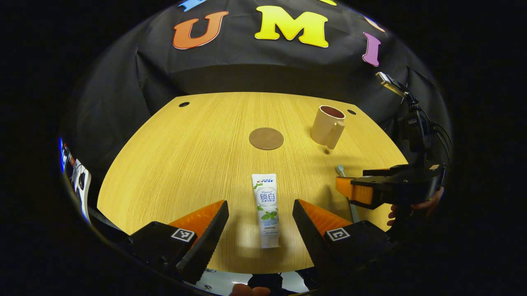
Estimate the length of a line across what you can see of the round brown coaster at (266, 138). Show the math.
True span ≈ 9.2 cm
Edge pixels: (249, 138), (283, 138)
Span in pixels = 283 - 249 = 34 px
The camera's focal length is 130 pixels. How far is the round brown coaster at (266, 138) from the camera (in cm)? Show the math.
Depth = focal length × true span / span in pixels = 130 × 9.2 / 34 = 35.2 cm
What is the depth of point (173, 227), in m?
0.07
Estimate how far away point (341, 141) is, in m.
0.36
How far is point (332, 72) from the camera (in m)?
0.49
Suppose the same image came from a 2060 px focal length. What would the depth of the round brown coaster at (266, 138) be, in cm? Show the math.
Depth = focal length × true span / span in pixels = 2060 × 9.2 / 34 = 557.4 cm
